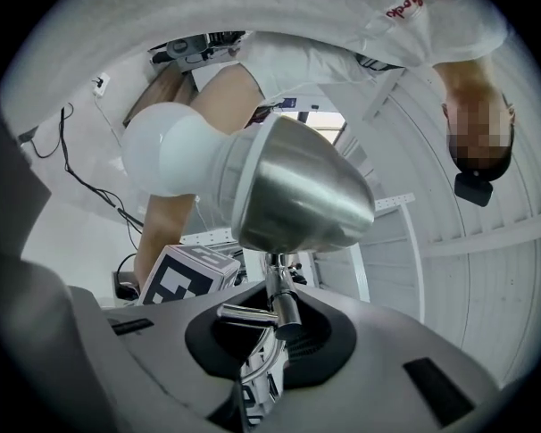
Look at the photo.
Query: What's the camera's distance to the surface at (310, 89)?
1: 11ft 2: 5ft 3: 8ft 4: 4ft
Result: 3: 8ft
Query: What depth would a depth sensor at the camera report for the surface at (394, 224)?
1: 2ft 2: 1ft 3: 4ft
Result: 1: 2ft
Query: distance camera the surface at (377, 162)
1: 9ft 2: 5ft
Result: 2: 5ft
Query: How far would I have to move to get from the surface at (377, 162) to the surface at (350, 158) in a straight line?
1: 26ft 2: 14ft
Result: 2: 14ft
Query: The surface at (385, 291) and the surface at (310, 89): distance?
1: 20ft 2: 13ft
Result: 2: 13ft
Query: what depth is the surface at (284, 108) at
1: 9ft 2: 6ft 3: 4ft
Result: 1: 9ft
